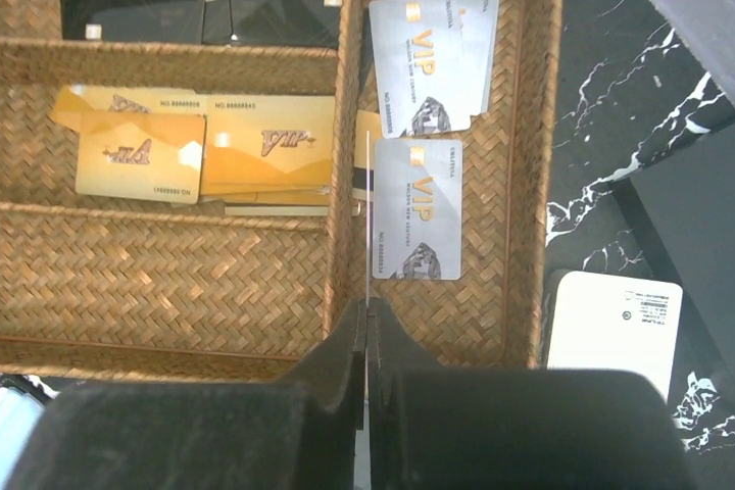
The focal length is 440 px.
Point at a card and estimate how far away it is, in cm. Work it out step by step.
Position in the image: (420, 163)
Edges: (416, 278), (418, 140)
Size in the image = sqrt((418 - 416)^2 + (278 - 140)^2) = 138 px
Physical size ≈ 8.4 cm
Depth = focal length * physical size / size in the image = 440 * 8.4 / 138 = 26.8 cm
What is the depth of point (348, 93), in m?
0.230
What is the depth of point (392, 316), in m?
0.119
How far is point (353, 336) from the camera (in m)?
0.104
